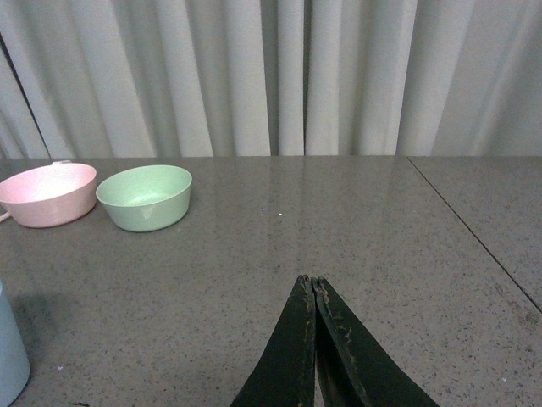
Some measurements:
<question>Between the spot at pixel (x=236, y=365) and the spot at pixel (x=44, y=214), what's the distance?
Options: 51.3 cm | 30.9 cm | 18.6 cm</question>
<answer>30.9 cm</answer>
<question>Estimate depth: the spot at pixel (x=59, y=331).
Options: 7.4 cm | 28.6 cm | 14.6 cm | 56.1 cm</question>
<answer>28.6 cm</answer>
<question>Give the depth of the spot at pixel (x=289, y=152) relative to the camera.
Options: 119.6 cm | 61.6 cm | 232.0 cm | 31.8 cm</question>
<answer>61.6 cm</answer>
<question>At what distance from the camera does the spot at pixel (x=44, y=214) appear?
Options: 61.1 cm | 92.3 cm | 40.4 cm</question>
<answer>40.4 cm</answer>
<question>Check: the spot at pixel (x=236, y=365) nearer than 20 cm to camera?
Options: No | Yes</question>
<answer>No</answer>
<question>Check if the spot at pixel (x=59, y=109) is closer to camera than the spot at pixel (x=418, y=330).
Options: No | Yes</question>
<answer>No</answer>
